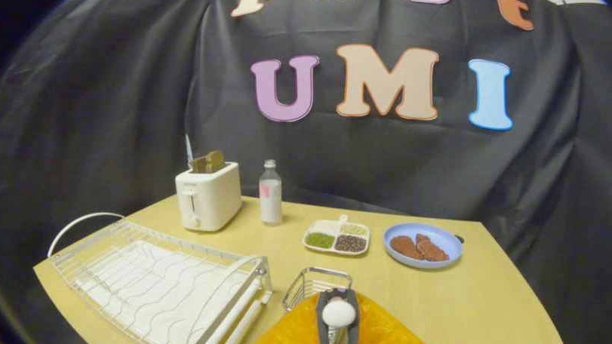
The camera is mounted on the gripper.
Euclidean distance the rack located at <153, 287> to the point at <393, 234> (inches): 23.0
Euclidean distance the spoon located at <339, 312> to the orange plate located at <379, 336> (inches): 1.0
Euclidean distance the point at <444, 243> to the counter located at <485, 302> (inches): 9.2
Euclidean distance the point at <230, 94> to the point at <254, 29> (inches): 15.1
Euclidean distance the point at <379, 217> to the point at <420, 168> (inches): 10.9
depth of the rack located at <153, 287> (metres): 0.373
